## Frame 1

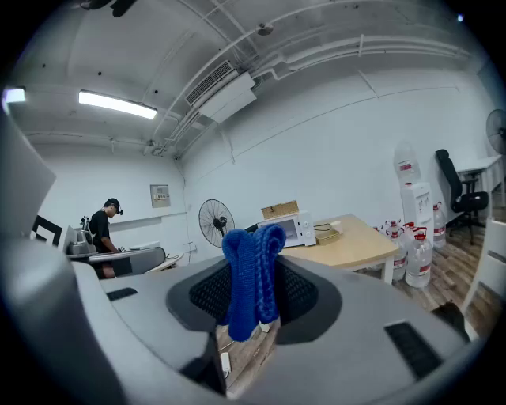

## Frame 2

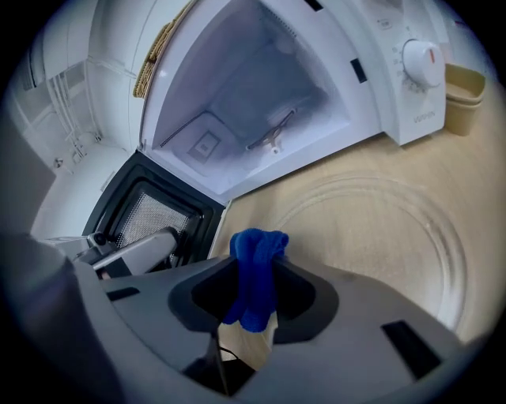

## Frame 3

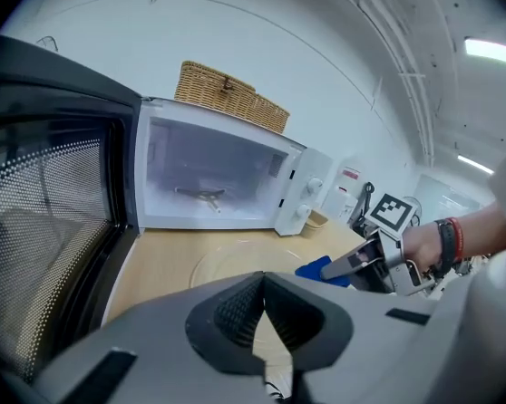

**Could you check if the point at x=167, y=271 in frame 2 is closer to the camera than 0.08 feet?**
No

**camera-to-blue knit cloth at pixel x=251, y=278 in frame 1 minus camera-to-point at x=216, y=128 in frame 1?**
-7.8 feet

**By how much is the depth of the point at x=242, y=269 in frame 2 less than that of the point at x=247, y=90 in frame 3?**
0.6 feet

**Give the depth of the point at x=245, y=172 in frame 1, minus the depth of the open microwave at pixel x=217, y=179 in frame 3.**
5.2 feet

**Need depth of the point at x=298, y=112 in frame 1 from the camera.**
5.3 feet

